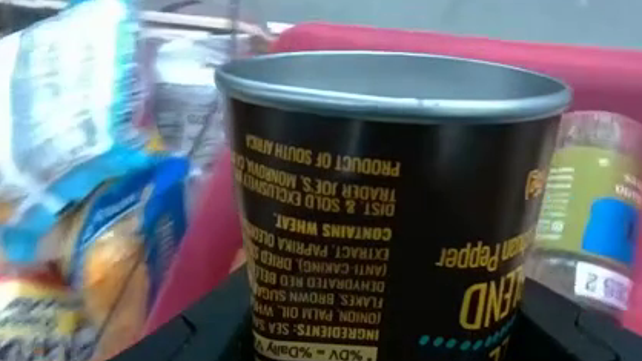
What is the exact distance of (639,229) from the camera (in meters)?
0.195

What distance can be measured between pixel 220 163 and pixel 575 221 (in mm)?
156

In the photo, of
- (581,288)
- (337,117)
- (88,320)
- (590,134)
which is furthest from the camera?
(88,320)

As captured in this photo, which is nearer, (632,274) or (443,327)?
(443,327)

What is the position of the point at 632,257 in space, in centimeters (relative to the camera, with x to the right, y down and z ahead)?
(12.1, 3.0, 19.2)

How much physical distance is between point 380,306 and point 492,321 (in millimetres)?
16

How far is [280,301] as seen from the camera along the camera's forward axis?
6.8 cm

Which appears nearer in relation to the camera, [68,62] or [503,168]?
[503,168]

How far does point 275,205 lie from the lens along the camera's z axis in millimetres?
65

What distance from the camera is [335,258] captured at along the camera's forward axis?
6.5 centimetres

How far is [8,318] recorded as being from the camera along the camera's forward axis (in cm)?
22.6

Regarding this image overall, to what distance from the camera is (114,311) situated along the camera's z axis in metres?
0.224

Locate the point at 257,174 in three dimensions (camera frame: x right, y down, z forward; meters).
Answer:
(-0.008, -0.001, 0.066)

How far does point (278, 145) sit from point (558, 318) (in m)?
0.047

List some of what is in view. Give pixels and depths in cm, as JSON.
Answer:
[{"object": "spice can", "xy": [387, 263], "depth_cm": 6.4}]

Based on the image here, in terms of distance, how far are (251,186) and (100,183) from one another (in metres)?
0.191

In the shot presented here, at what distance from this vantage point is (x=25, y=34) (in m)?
0.269

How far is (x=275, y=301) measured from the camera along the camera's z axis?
6.8 cm
